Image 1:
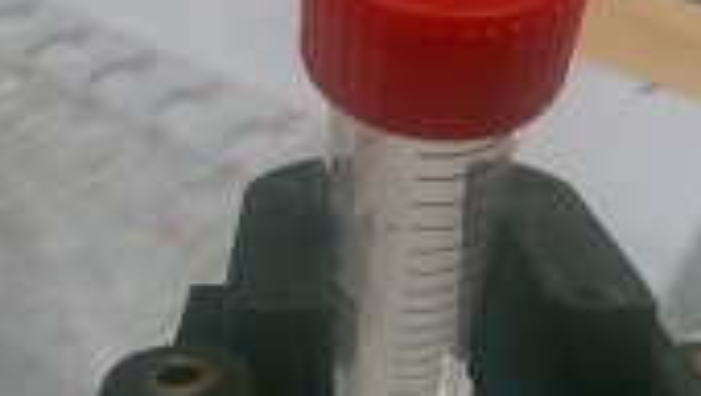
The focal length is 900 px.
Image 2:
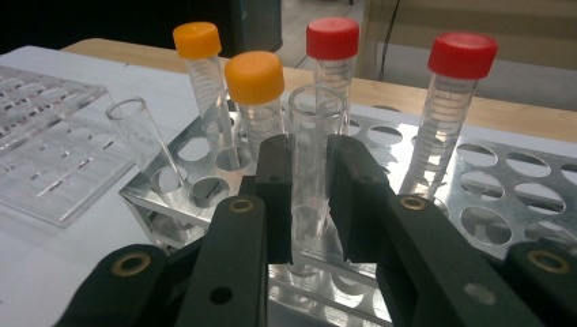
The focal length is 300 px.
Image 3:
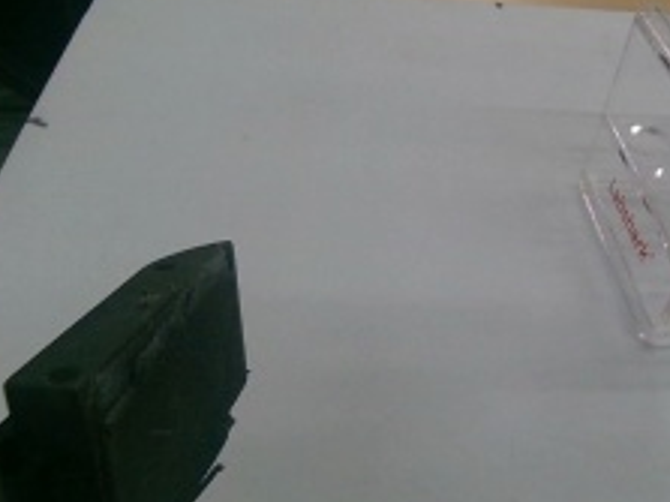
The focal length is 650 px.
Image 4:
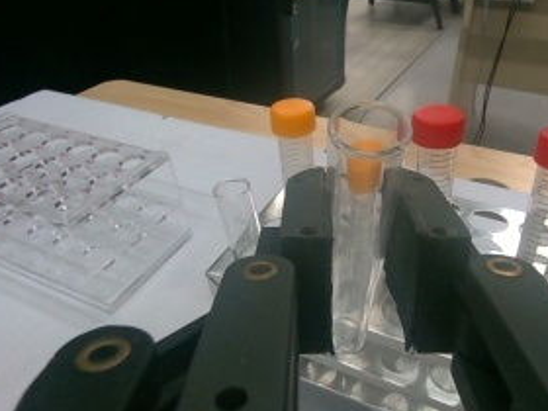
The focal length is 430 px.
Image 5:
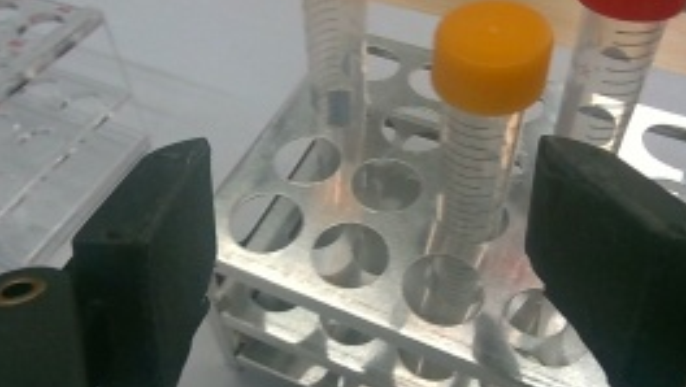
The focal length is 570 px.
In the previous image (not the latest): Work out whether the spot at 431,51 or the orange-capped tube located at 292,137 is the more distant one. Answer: The spot at 431,51 is farther.
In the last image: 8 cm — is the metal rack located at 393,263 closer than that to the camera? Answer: no
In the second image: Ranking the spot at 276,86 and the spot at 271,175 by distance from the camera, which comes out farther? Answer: Farther: the spot at 276,86
